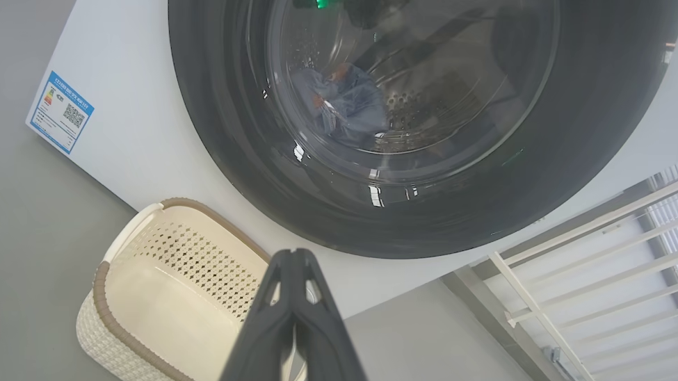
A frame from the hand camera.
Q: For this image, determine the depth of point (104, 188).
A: Estimated at 53.3 centimeters.
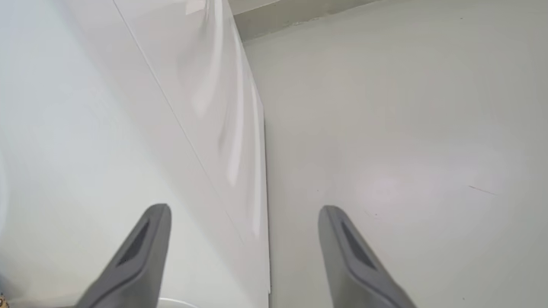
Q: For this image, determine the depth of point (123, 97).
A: Estimated at 20.9 centimeters.
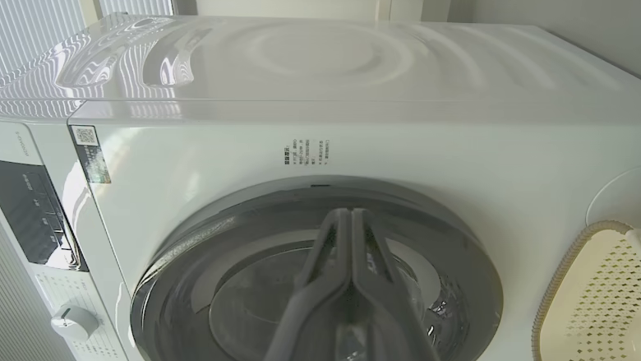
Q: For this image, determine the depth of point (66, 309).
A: Estimated at 54.0 centimeters.
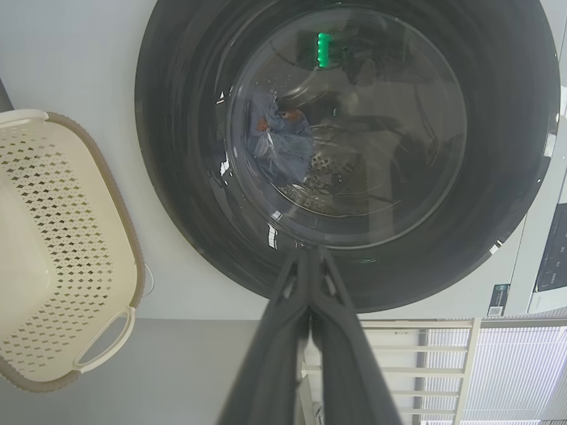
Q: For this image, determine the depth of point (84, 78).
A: Estimated at 43.5 centimeters.
